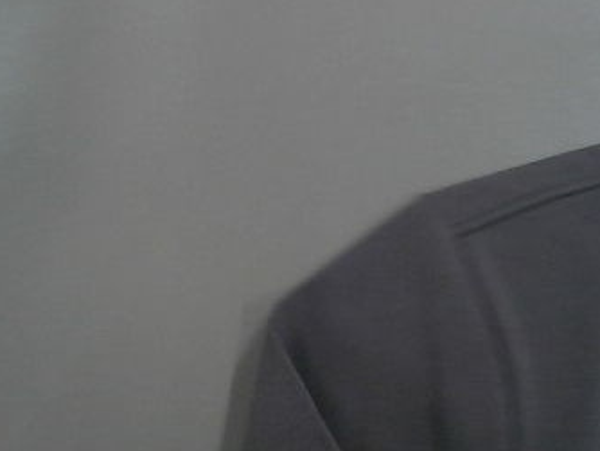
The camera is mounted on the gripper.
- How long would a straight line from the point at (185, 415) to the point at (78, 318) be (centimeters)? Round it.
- 4cm.
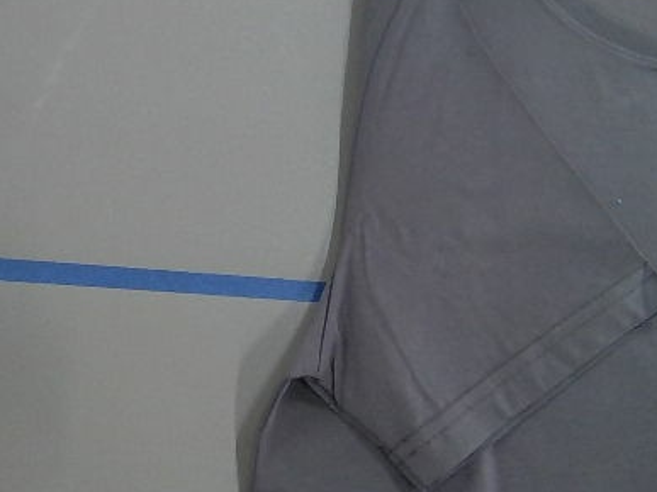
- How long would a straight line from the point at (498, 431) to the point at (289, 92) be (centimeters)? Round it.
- 19cm.
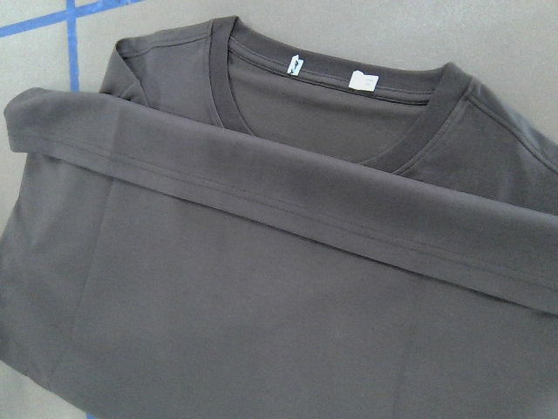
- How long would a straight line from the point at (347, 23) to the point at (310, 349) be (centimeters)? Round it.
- 25cm.
